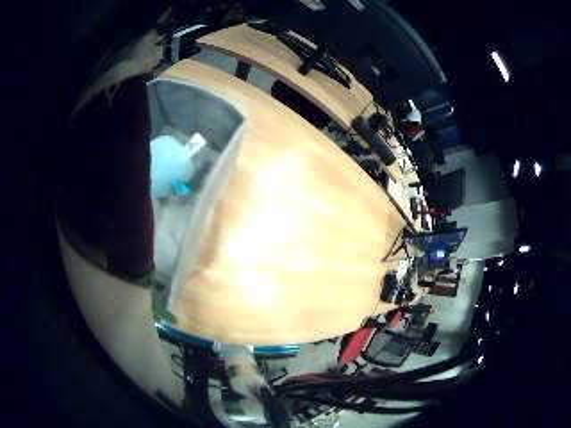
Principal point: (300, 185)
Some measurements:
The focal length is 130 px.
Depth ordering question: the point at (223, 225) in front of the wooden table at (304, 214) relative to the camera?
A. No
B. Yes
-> B.
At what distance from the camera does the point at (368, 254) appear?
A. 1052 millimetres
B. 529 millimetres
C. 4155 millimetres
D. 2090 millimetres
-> B.
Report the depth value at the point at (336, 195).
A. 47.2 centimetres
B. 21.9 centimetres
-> A.
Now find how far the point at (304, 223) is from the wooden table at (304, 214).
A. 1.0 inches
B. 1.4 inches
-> A.
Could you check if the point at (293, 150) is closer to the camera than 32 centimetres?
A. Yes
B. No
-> B.
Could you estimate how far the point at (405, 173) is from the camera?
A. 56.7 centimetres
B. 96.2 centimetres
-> B.
